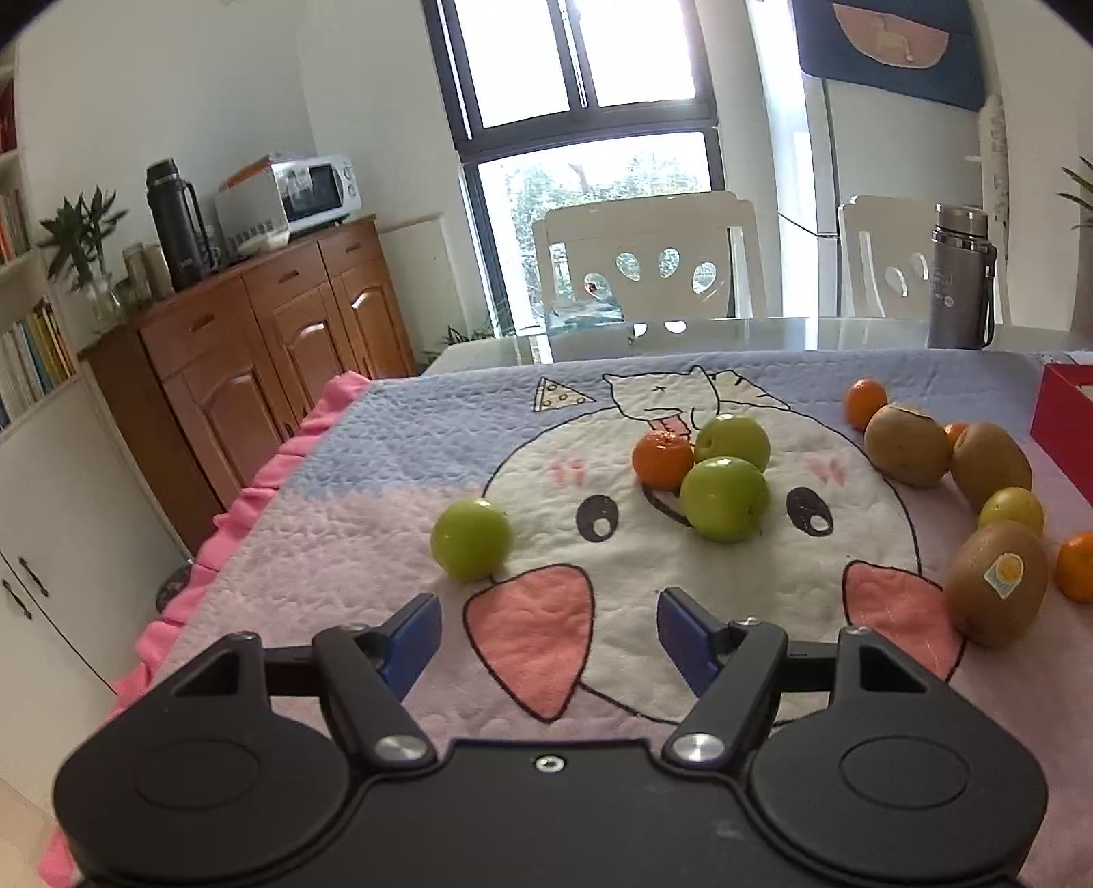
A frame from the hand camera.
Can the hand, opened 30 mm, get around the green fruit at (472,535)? No
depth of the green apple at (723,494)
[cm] I'd say 26.6 cm.
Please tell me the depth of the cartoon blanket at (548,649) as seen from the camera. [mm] I'd estimate 243 mm.
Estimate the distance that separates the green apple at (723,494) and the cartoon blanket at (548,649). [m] It comes to 0.124 m.
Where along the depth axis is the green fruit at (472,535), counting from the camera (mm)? Approximately 281 mm.
